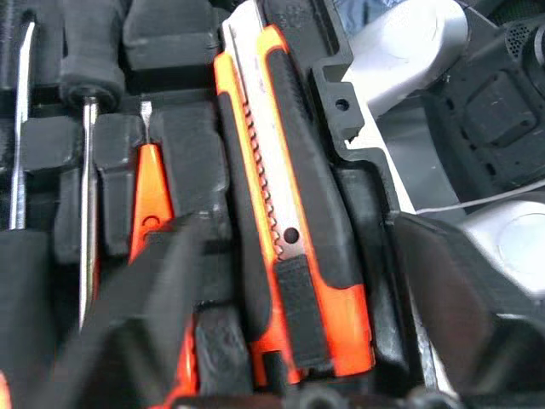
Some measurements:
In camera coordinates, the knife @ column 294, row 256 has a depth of 0.102 meters.
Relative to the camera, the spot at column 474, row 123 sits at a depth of 0.314 meters.
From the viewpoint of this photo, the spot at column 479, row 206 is 0.347 meters away.
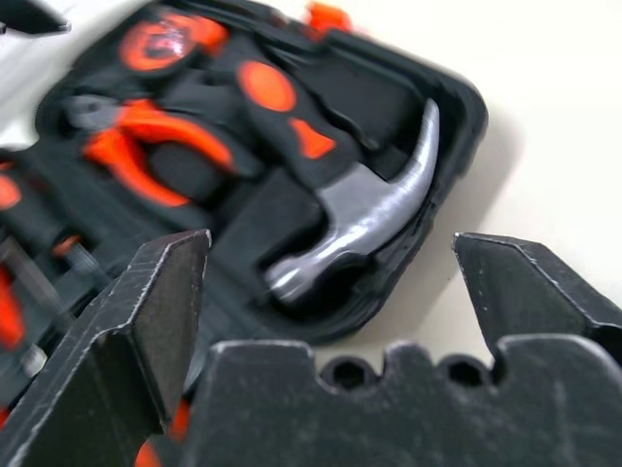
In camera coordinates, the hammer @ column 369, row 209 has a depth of 0.157 meters.
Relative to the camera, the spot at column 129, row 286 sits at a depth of 0.065 meters.
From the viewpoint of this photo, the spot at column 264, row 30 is 0.212 meters away.
